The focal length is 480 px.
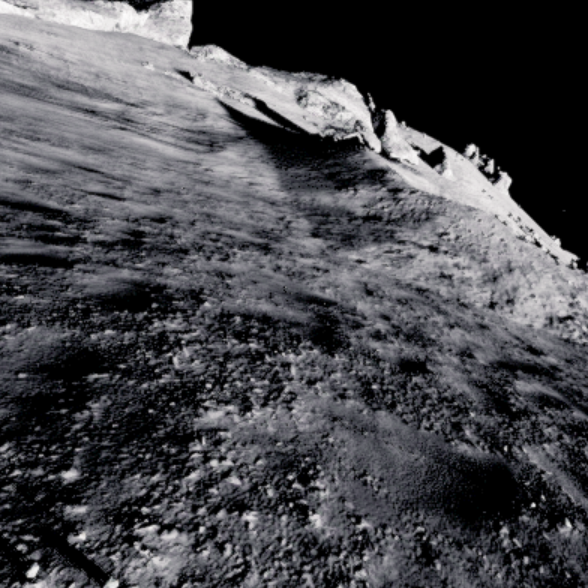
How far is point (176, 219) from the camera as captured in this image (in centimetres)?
863

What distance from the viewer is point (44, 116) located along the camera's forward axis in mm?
13202

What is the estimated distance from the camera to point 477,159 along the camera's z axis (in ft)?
253

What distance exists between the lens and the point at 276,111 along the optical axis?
40148 mm

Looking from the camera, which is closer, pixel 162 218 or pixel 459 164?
pixel 162 218

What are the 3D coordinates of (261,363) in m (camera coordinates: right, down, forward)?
(-0.26, 0.55, 4.02)

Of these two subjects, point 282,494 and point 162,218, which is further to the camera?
point 162,218

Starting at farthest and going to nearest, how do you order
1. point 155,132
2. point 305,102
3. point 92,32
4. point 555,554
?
point 305,102
point 92,32
point 155,132
point 555,554

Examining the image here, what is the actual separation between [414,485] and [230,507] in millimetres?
1333

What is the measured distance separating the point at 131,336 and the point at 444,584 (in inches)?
95.8

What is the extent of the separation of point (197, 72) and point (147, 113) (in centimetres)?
1478

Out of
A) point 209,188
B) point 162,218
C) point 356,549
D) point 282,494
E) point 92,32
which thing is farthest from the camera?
point 92,32

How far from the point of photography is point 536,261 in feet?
64.9

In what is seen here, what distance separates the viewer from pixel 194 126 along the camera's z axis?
25.4 m

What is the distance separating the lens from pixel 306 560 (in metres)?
2.15

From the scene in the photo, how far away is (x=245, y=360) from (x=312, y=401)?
0.64 meters

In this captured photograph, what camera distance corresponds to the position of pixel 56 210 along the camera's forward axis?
628 cm

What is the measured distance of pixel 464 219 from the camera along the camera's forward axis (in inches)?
825

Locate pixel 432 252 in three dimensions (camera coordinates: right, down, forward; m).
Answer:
(4.62, -1.42, 15.82)

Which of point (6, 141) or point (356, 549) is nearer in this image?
point (356, 549)

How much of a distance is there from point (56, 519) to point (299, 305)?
15.7 ft

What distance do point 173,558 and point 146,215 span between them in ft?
22.6

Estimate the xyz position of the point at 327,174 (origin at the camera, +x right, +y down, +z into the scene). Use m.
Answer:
(1.57, -5.55, 21.59)
